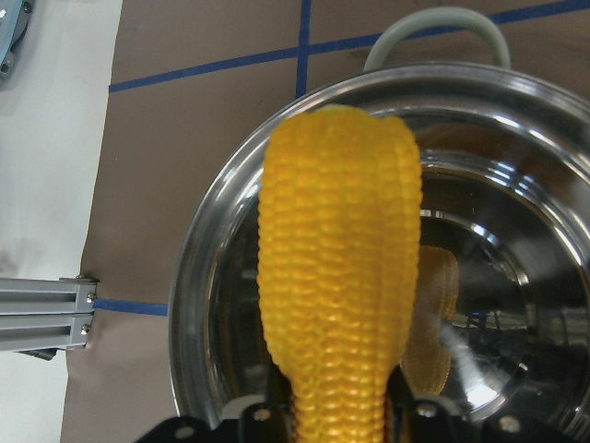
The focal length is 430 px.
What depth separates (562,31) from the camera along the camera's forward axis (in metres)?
0.303

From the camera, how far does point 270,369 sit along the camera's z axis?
0.144 meters

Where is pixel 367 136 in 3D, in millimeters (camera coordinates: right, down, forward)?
(19, -24, 120)

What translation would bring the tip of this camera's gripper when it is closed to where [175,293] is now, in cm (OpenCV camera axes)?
(-8.3, -1.6, 8.4)

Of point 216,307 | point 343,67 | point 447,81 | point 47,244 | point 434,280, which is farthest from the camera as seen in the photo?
point 47,244

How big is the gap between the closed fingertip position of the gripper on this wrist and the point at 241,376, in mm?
114

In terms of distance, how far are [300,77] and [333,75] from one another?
0.030m

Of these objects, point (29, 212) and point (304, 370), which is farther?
point (29, 212)

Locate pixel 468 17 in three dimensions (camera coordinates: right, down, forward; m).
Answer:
(0.088, -0.106, 0.222)

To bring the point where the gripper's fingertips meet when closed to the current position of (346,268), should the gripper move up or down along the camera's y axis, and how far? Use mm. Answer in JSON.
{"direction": "up", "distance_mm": 45}

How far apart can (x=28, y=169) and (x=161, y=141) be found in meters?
0.227

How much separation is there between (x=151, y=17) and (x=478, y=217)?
0.414 metres

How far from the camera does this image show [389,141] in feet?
0.396

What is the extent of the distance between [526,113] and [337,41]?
8.81 inches

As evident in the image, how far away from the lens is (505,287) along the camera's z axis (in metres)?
0.264

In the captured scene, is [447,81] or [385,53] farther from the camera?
[385,53]

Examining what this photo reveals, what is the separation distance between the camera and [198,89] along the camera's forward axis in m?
0.427

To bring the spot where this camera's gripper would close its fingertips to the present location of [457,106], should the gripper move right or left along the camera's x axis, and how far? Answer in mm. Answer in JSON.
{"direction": "right", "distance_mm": 64}

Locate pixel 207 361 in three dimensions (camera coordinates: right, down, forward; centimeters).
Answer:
(-5.2, 8.1, 24.5)

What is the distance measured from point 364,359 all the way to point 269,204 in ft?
0.170

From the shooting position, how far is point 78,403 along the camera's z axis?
42.2 cm

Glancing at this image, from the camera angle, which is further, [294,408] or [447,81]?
[447,81]

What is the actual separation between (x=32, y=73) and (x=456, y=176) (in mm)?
570

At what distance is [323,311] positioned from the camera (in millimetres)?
119

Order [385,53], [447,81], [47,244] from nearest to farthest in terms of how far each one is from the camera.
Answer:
1. [447,81]
2. [385,53]
3. [47,244]

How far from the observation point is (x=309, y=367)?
0.121 m

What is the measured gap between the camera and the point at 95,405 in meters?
0.413
